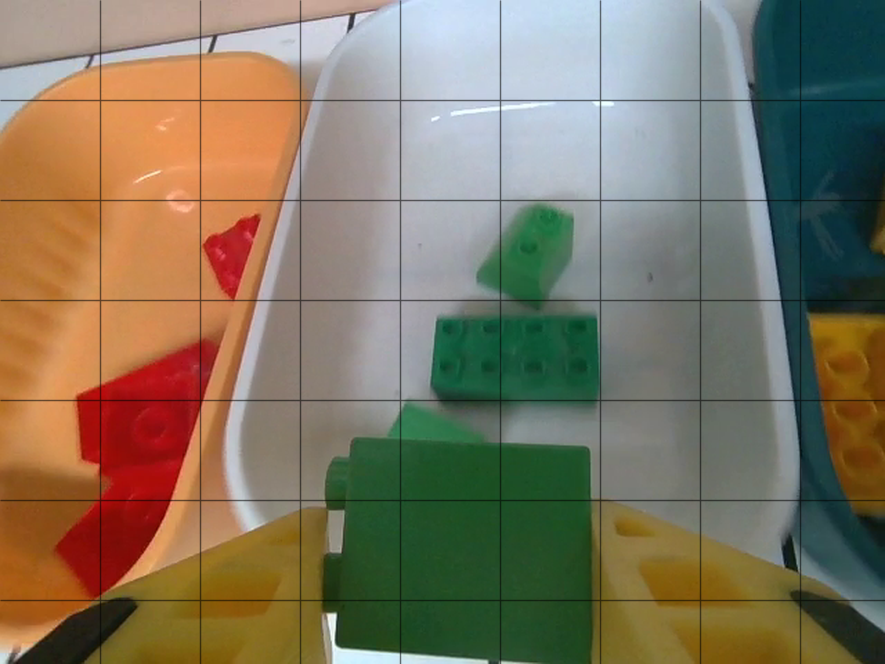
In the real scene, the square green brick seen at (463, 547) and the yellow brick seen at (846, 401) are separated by 16.5 cm, point to point.
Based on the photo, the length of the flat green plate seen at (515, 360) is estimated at 6.3 cm.
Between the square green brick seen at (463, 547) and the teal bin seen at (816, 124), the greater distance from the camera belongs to the teal bin.
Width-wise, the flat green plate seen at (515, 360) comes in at 3.4 cm.
